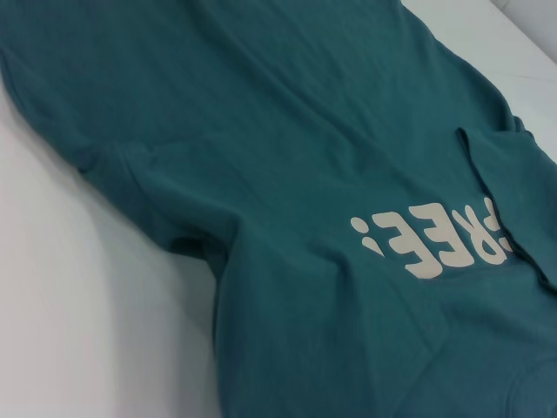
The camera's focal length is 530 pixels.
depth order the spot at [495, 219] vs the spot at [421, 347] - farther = spot at [495, 219]
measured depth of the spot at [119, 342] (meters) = 0.221
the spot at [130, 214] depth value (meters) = 0.261
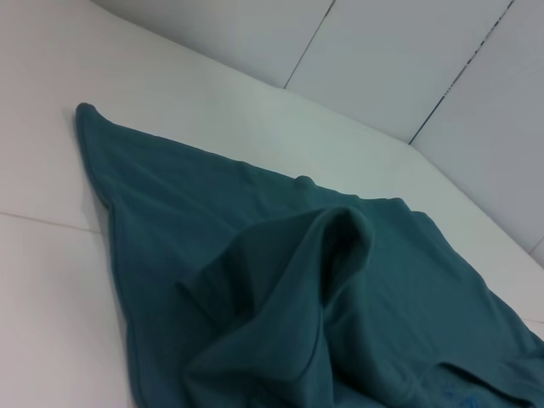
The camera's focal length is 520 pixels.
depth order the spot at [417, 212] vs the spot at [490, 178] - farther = spot at [490, 178]
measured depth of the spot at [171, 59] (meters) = 0.794
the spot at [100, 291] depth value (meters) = 0.314
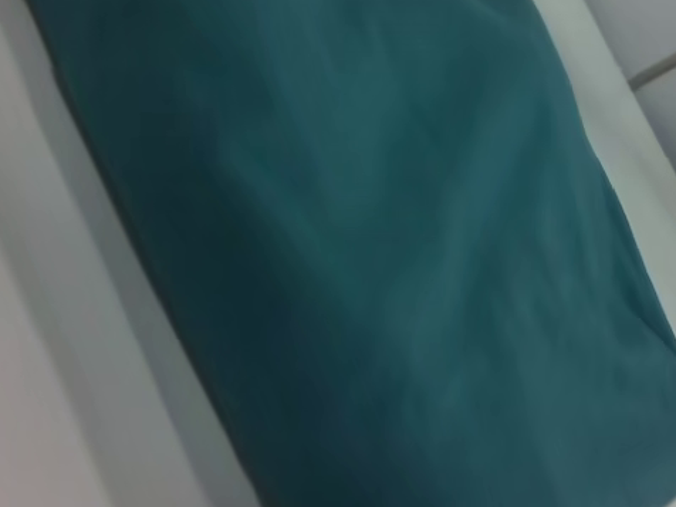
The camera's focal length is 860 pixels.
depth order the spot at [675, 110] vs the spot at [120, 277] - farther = spot at [675, 110]
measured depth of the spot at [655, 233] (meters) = 0.572
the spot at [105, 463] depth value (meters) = 0.171
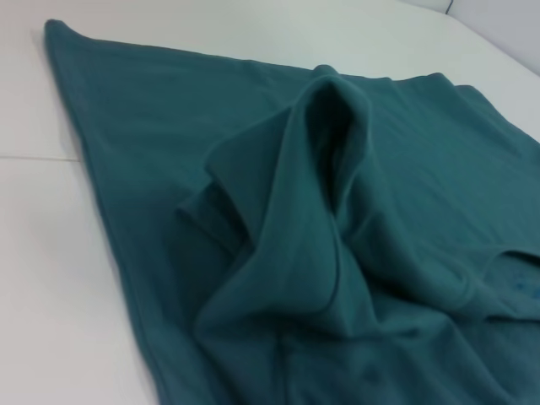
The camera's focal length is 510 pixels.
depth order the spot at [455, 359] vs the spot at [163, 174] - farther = spot at [163, 174]
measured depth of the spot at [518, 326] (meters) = 0.317
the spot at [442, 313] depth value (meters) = 0.300
